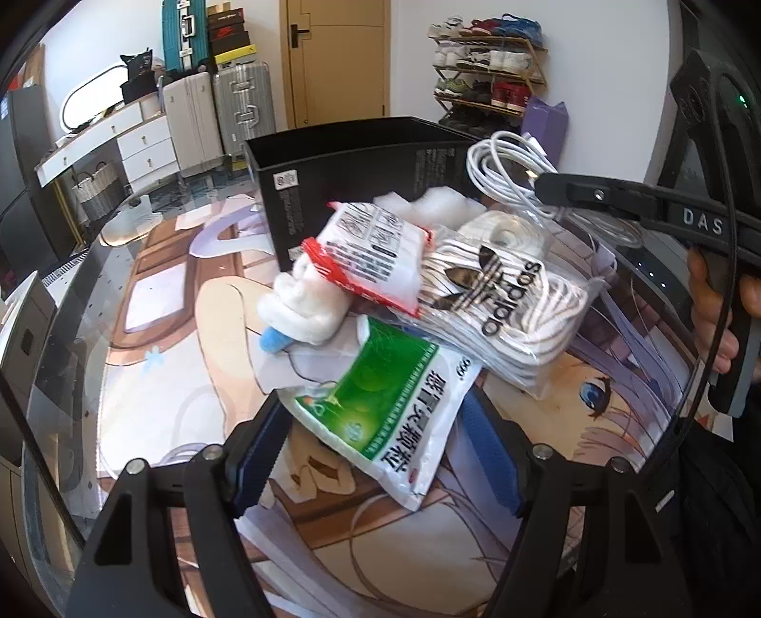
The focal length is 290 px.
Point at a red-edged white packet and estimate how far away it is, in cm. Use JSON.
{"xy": [376, 252], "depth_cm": 12.6}
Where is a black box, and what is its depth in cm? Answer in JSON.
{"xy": [352, 176], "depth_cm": 16.3}
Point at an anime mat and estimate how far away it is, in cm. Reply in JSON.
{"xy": [157, 333], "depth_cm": 15.1}
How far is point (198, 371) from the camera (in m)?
0.134
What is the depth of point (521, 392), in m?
0.129
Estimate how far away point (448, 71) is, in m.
1.324
